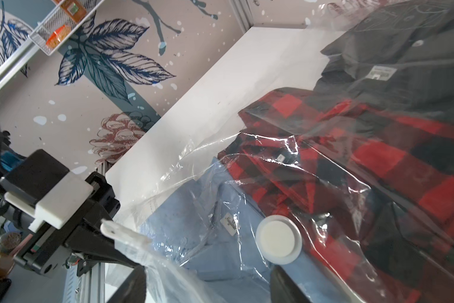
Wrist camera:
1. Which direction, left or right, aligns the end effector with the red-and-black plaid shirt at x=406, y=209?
Right
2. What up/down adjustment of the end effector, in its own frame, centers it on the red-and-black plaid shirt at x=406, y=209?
0.034 m down
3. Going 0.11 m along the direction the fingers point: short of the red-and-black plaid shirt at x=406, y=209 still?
Nope
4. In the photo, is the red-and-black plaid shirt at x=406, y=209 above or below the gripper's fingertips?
Above
